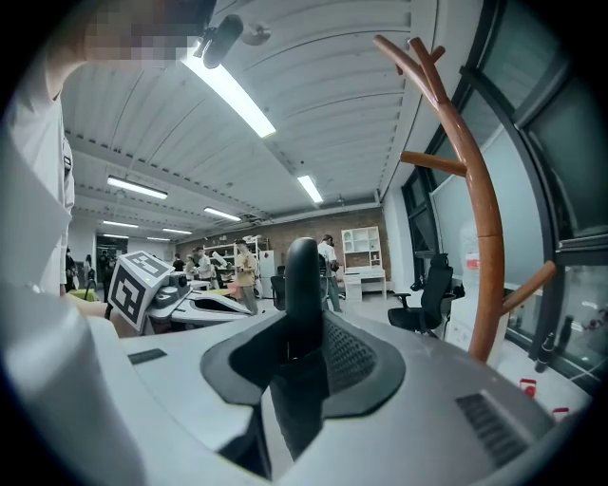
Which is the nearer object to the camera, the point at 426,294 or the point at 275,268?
the point at 426,294

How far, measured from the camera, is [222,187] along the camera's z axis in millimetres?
2888

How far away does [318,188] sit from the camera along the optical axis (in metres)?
3.472

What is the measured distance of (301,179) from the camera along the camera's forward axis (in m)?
2.335

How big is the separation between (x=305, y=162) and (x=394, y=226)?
2.447m

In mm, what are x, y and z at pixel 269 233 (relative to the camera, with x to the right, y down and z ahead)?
(-1305, -291, 4976)

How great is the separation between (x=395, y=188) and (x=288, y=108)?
2799 mm

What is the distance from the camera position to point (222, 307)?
0.176 m

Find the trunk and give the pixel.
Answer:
(479, 218)

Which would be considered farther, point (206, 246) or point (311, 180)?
point (206, 246)

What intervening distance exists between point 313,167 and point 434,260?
2.495 meters

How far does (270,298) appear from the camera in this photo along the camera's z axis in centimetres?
425.9

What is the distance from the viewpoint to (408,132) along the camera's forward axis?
1374mm

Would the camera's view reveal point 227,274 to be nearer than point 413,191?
No

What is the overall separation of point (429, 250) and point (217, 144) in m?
3.930

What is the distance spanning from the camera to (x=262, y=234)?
16.593 ft

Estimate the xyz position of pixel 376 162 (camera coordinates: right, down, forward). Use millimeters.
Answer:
(1396, -1554, 2449)

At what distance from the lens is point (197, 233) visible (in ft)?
17.255
